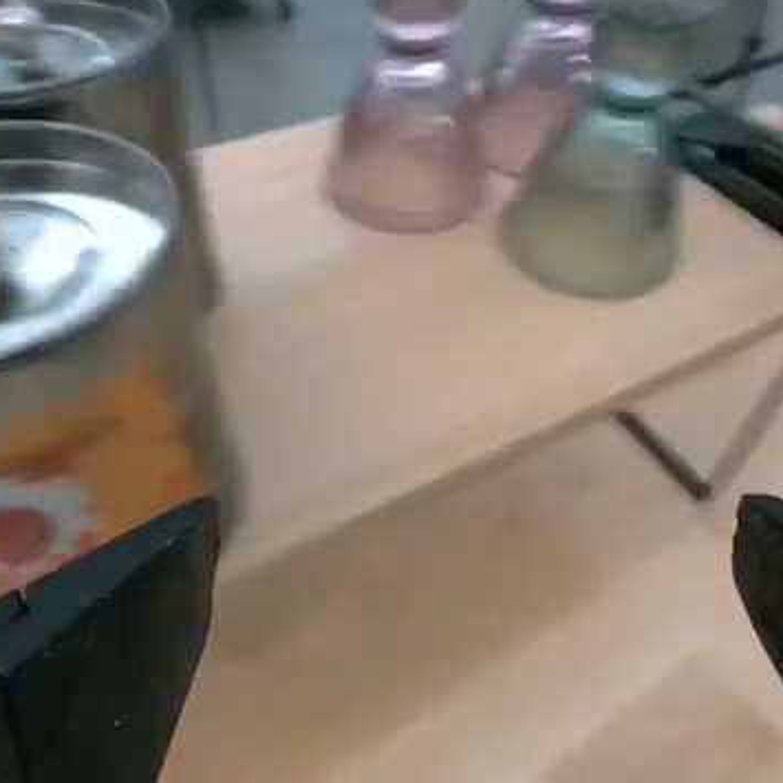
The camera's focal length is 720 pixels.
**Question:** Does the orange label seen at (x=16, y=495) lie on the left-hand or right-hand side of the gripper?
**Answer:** Left.

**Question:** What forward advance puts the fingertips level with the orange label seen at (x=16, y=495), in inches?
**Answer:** 1.0 in.

